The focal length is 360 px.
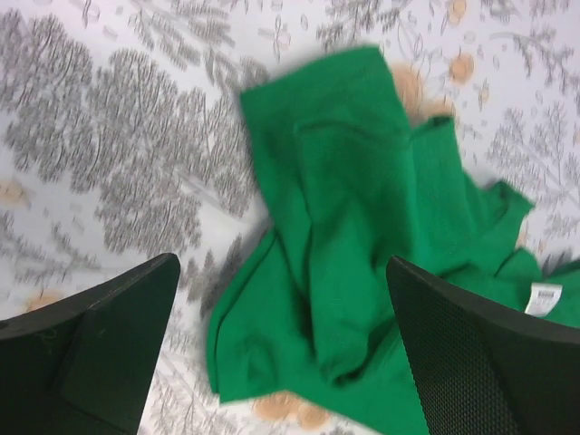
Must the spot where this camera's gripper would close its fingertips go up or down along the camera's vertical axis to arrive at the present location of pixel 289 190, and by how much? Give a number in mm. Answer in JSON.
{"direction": "up", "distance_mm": 36}

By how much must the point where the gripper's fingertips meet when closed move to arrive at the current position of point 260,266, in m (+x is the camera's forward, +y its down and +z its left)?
(0.068, 0.010, 0.012)

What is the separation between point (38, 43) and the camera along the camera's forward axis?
0.165 metres

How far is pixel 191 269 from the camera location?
0.724ft

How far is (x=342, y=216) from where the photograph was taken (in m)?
0.215

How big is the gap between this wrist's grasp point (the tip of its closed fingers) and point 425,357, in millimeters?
65

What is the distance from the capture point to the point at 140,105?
18.6 centimetres

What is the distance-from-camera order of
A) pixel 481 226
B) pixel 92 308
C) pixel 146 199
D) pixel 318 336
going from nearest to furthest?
pixel 92 308, pixel 146 199, pixel 318 336, pixel 481 226

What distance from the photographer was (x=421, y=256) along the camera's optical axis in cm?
23.1

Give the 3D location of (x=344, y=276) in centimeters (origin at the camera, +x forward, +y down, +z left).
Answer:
(22.4, 3.5, -3.9)

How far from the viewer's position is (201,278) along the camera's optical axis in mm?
224

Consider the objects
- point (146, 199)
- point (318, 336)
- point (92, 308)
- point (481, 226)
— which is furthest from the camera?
point (481, 226)

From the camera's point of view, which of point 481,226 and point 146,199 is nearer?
point 146,199

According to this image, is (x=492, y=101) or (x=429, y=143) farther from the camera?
(x=492, y=101)

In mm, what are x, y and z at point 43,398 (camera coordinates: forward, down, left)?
(69, 35, 47)

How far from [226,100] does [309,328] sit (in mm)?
149

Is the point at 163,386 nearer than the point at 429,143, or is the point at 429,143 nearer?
the point at 429,143

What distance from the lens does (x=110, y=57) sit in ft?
0.576

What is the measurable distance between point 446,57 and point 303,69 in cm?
10.6

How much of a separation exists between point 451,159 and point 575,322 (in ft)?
0.747

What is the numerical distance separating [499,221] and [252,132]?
18.0cm

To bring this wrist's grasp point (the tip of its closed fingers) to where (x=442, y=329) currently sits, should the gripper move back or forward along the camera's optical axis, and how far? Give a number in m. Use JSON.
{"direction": "back", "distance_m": 0.052}

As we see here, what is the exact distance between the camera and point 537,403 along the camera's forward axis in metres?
0.062

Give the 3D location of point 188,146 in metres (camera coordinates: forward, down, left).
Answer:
(0.200, -0.042, 0.053)

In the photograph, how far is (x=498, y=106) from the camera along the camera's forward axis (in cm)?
26.4

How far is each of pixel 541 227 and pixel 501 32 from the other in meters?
0.175

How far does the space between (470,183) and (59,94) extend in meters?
0.249
